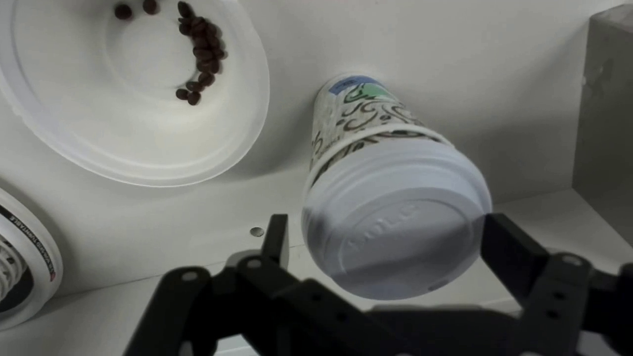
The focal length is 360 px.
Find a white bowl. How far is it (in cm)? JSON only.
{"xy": [95, 68], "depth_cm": 24.8}
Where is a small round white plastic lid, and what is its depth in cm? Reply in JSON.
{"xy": [398, 204], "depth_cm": 14.5}
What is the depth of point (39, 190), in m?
0.32
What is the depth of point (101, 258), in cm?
37.4
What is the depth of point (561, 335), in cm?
7.7
